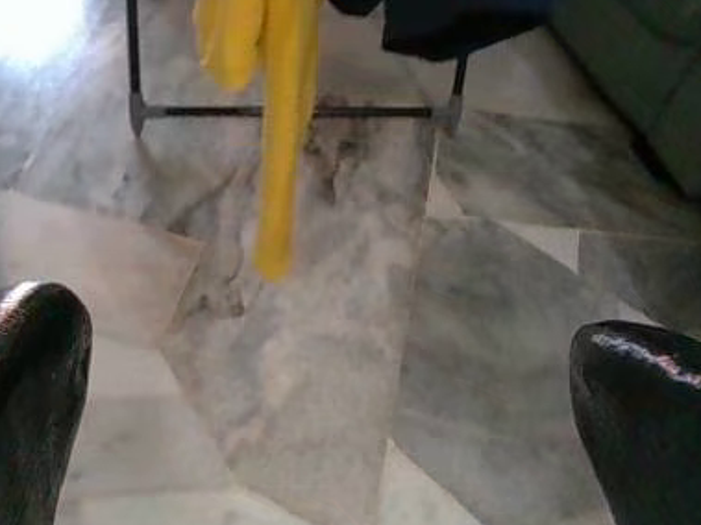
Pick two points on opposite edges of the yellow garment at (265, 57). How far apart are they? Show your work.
Physical span ≈ 10.6 cm
Edges: (198, 47), (317, 65)
Span in the image = √((317 - 198)² + (65 - 47)²) = 120 px
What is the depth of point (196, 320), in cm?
100.9
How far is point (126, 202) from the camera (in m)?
1.139
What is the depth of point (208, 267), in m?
1.073
